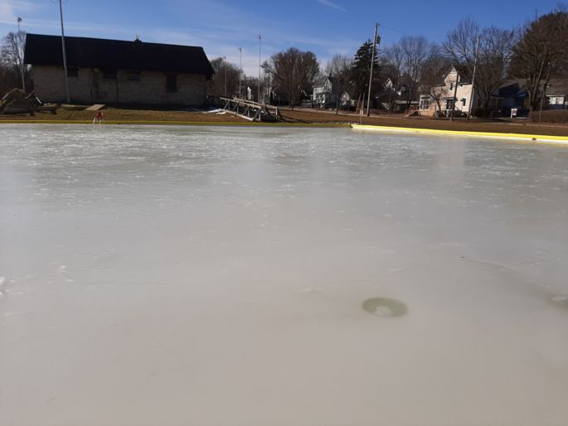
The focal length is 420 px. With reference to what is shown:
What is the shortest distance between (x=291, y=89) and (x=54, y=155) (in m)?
56.2

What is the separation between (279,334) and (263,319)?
179 millimetres

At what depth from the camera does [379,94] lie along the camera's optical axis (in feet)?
213

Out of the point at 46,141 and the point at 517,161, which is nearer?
the point at 517,161

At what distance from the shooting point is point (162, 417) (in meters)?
1.68

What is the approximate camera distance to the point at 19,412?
168cm

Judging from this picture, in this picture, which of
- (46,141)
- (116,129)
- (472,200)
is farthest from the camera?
(116,129)

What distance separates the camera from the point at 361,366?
2.00m

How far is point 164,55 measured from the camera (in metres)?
35.8

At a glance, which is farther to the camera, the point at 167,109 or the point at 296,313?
the point at 167,109

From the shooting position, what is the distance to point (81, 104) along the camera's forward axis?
107ft

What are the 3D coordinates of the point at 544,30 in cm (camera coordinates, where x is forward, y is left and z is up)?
(3638, -2266, 1591)

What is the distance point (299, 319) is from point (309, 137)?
15.1 metres

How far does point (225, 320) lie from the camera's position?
238cm

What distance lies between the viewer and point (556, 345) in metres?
2.21

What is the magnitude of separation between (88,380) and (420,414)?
145 centimetres

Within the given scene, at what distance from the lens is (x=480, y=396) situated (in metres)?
1.82

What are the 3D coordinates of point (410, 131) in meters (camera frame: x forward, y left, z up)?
(22.38, -6.79, 4.37)

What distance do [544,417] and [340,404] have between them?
0.82m

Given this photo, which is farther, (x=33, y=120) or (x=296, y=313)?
(x=33, y=120)

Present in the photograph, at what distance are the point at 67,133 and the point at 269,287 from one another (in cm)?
1512

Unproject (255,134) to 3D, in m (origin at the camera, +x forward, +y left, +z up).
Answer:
(17.77, 1.20, 3.33)

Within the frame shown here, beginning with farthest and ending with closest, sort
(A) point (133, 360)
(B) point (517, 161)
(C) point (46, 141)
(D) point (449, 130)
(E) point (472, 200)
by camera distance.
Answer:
(D) point (449, 130)
(C) point (46, 141)
(B) point (517, 161)
(E) point (472, 200)
(A) point (133, 360)
